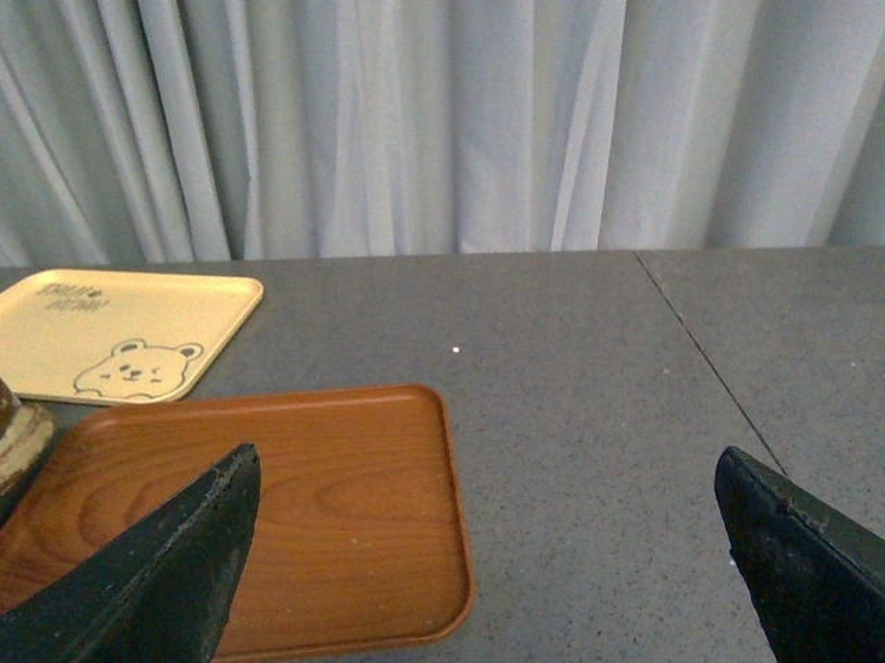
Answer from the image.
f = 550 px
Prompt: How far off are the gripper fingertips from the wood-grain tray at pixel (x=357, y=567), in inches?
Response: 10.9 inches

